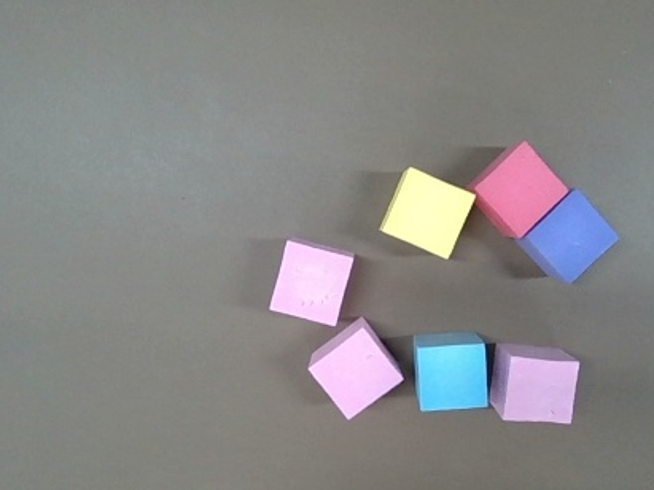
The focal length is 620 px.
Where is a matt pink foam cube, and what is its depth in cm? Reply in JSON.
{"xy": [314, 272], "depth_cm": 53.7}
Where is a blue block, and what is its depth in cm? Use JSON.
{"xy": [452, 376], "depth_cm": 55.5}
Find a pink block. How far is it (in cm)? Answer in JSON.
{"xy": [354, 365], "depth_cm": 54.9}
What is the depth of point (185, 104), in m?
0.569
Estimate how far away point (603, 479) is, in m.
0.636
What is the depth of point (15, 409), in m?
0.603
